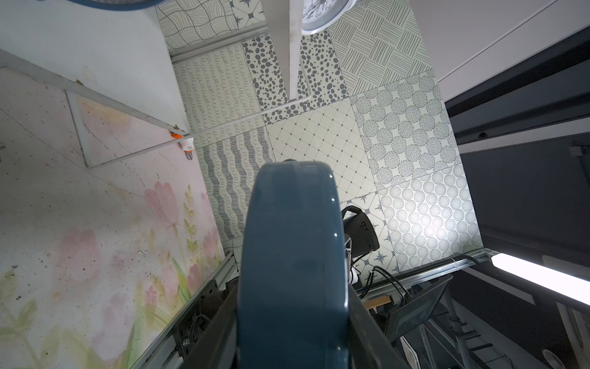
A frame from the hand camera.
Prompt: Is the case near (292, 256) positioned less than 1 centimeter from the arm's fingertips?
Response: No

